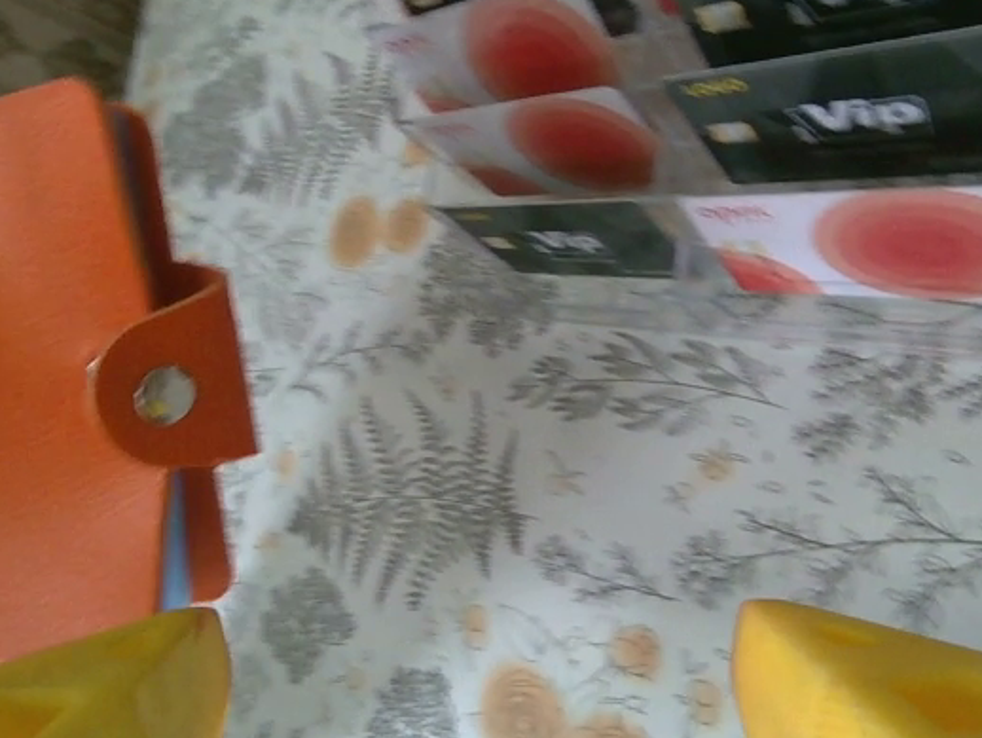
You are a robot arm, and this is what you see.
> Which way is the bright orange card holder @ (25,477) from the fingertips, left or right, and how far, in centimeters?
Maybe 8.3 centimeters to the left.
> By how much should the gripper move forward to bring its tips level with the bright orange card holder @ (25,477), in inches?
1.8 inches along the approach axis.
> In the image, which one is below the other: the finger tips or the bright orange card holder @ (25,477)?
The finger tips appear below the bright orange card holder @ (25,477) in the image.
